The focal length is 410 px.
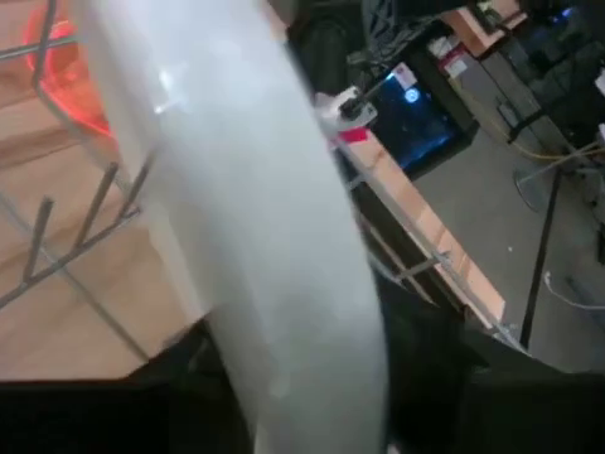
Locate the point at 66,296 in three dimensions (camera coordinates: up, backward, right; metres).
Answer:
(-0.045, -0.254, -0.150)

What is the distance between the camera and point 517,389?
0.050 meters

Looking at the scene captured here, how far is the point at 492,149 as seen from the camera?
3317mm

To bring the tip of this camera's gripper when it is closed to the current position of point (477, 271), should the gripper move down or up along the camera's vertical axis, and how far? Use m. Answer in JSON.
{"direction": "down", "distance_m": 0.045}

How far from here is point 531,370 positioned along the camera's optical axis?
0.204 feet

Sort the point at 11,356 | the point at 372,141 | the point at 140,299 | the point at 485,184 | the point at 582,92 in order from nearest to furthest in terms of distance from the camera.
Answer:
the point at 11,356 < the point at 140,299 < the point at 372,141 < the point at 485,184 < the point at 582,92

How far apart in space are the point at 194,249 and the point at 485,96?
403.1 centimetres

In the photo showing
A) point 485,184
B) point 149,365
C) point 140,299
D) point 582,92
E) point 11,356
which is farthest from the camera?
point 582,92

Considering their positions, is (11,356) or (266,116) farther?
(11,356)

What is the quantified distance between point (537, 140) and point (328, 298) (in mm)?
4346

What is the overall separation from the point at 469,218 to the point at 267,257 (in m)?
2.668

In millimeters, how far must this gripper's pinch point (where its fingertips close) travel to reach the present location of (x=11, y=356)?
213

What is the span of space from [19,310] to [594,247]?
14.467ft

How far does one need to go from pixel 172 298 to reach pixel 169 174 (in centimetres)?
25.0

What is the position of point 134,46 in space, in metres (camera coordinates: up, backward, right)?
(0.030, -0.065, -0.028)

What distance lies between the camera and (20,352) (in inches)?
8.94

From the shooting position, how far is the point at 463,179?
2.732 metres

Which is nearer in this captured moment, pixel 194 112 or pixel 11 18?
pixel 194 112

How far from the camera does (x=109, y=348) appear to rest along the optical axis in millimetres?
257

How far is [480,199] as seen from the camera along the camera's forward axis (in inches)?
108.33

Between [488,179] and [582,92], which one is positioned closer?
[488,179]

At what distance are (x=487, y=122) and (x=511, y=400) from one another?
385.1 cm

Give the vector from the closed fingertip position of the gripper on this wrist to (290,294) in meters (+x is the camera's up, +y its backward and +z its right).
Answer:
(0.007, 0.044, -0.009)

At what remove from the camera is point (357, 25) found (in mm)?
342

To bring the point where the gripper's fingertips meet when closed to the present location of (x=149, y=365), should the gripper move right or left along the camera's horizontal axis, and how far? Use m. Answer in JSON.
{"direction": "left", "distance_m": 0.030}

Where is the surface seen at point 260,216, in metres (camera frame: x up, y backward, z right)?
(0.002, -0.065, -0.007)

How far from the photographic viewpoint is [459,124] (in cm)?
178.0
